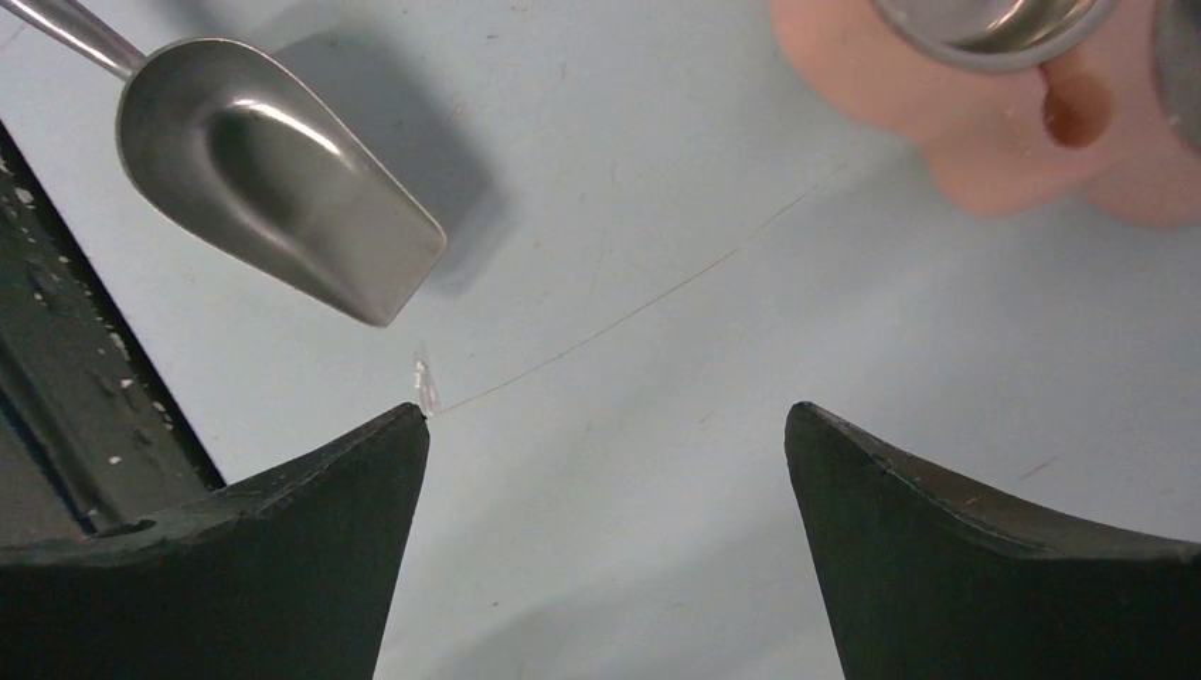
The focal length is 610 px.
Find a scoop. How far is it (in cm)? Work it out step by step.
Position in the image: (248, 163)
Edge pixels: (157, 209), (275, 62)
Span in the image = √((275 − 157)² + (209 − 62)²) = 189 px
Physical span ≈ 7.9 cm
Distance = focal length × physical span / span in the image = 610 × 7.9 / 189 = 25.5 cm
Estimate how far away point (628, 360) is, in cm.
31.5
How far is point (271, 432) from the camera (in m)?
0.303
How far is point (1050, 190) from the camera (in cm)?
28.5
